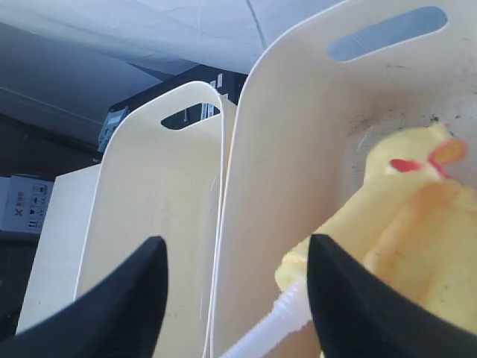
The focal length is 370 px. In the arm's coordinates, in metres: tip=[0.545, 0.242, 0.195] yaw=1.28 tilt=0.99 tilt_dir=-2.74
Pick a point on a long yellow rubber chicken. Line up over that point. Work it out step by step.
Long yellow rubber chicken: at (408, 225)
Where the gripper would land: (386, 278)
Gap right in the picture ~ 0.012 m
Gap up in the picture ~ 0.030 m
Picture right, in the arm's axes = (cos(yaw), sin(yaw)) = (cos(1.28), sin(1.28)) = (0.287, 0.958)
Picture up, in the arm's axes = (-sin(yaw), cos(yaw)) = (-0.958, 0.287)
Move = gap right * picture right + gap up * picture up = 0.012 * (0.287, 0.958) + 0.030 * (-0.958, 0.287) = (-0.025, 0.020) m
New position = tip + move = (0.545, 0.242) + (-0.025, 0.020) = (0.520, 0.262) m
Distance to move = sqrt((-0.025)**2 + 0.020**2) = 0.032 m
Already lined up (within 0.02 m)? 0.032 >= 0.02, so no
